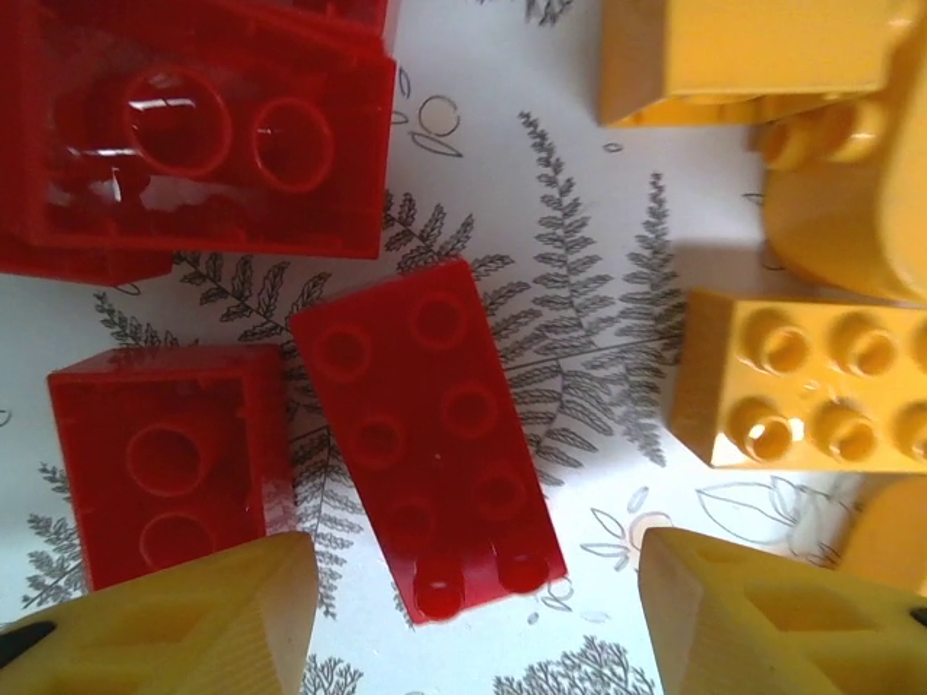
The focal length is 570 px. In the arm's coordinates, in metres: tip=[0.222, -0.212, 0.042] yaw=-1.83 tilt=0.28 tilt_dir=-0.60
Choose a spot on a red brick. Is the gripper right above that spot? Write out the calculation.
Red brick: at (428, 436)
Going straight down, the gripper lands at: (474, 528)
Offset right in the picture ≈ -0.008 m
Offset up in the picture ≈ 0.018 m
Picture right, in the arm's axes = (cos(yaw), sin(yaw)) = (cos(-1.83), sin(-1.83)) = (-0.256, -0.967)
Picture up, in the arm's axes = (-sin(yaw), cos(yaw)) = (0.967, -0.256)
Move = offset right · picture right + offset up · picture up = -0.008 · (-0.256, -0.967) + 0.018 · (0.967, -0.256) = (0.019, 0.003) m
New position = tip + move = (0.222, -0.212) + (0.019, 0.003) = (0.241, -0.209) m
Length of the move = √(0.019² + 0.003²) = 0.019 m
Lined up (within 0.02 m)? 0.019 < 0.02, so yes
